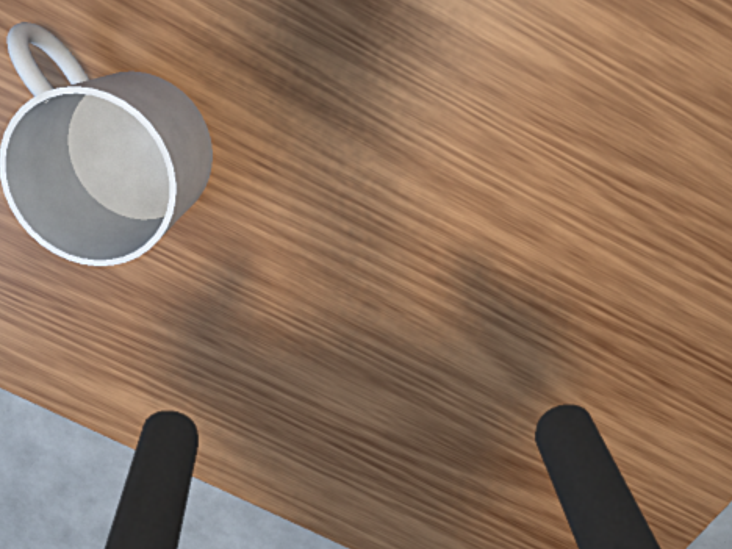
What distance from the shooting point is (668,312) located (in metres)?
0.448

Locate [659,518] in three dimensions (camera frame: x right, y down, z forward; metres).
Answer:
(0.203, 0.169, 0.502)

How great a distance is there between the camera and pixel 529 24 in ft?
1.292

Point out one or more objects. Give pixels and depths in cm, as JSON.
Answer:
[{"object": "mug", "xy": [99, 157], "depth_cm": 42.0}]

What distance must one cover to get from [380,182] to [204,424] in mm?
209

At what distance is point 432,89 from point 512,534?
31.4 cm

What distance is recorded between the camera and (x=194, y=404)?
0.482m

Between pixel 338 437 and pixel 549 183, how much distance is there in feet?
0.706

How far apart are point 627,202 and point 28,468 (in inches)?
50.06

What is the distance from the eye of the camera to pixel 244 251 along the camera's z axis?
0.443 m

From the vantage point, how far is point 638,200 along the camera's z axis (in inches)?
16.74

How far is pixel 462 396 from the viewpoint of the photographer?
473 millimetres

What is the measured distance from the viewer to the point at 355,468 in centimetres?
49.6

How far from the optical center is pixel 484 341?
0.459 metres

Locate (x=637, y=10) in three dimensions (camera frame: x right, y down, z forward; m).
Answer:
(0.140, -0.137, 0.390)
